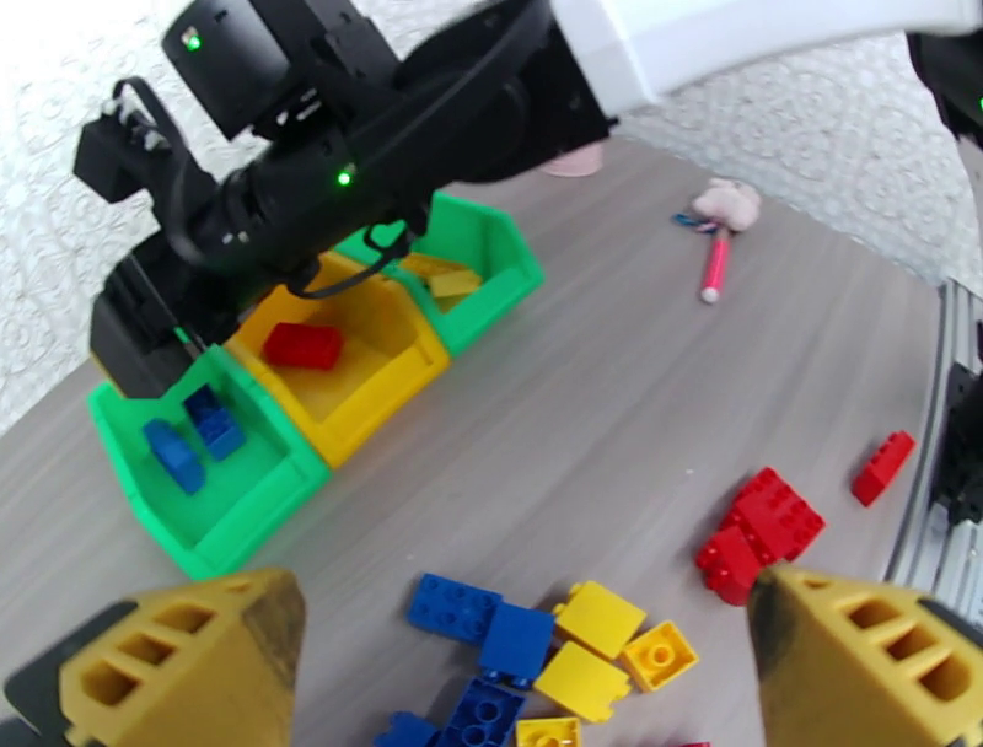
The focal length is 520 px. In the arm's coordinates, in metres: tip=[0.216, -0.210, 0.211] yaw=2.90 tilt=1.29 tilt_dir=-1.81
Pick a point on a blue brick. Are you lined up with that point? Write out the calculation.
Blue brick: pixel (483, 721)
Going straight down, the gripper lands at: (520, 708)
Error right in the picture ≈ -0.019 m
Error up in the picture ≈ -0.008 m
Picture right, in the arm's axes = (cos(yaw), sin(yaw)) = (cos(2.90), sin(2.90)) = (-0.971, 0.239)
Picture up, in the arm's axes = (-sin(yaw), cos(yaw)) = (-0.239, -0.971)
Move = error right · picture right + error up · picture up = -0.019 · (-0.971, 0.239) + (-0.008) · (-0.239, -0.971) = (0.020, 0.003) m
Goal = tip + move = (0.216, -0.210) + (0.020, 0.003) = (0.236, -0.207) m
Length of the move = √(0.020² + 0.003²) = 0.02022 m
Lined up (within 0.02 m)? 0.02022 ≥ 0.02, so no
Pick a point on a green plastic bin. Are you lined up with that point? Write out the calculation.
Green plastic bin: pixel (472, 235)
Going straight down, the gripper lands at: (520, 708)
Error right in the picture ≈ -0.038 m
Error up in the picture ≈ 0.373 m
Picture right, in the arm's axes = (cos(yaw), sin(yaw)) = (cos(2.90), sin(2.90)) = (-0.971, 0.239)
Picture up, in the arm's axes = (-sin(yaw), cos(yaw)) = (-0.239, -0.971)
Move = error right · picture right + error up · picture up = -0.038 · (-0.971, 0.239) + 0.373 · (-0.239, -0.971) = (-0.052, -0.371) m
Goal = tip + move = (0.216, -0.210) + (-0.052, -0.371) = (0.164, -0.581) m
Length of the move = √((-0.052)² + (-0.371)²) = 0.375 m
Lined up (within 0.02 m)? 0.375 ≥ 0.02, so no
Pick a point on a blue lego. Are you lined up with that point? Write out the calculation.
Blue lego: pixel (449, 608)
Going straight down, the gripper lands at: (520, 708)
Error right in the picture ≈ -0.039 m
Error up in the picture ≈ 0.059 m
Picture right, in the arm's axes = (cos(yaw), sin(yaw)) = (cos(2.90), sin(2.90)) = (-0.971, 0.239)
Picture up, in the arm's axes = (-sin(yaw), cos(yaw)) = (-0.239, -0.971)
Move = error right · picture right + error up · picture up = -0.039 · (-0.971, 0.239) + 0.059 · (-0.239, -0.971) = (0.024, -0.067) m
Goal = tip + move = (0.216, -0.210) + (0.024, -0.067) = (0.240, -0.277) m
Length of the move = √(0.024² + (-0.067)²) = 0.071 m
Lined up (within 0.02 m)? 0.071 ≥ 0.02, so no
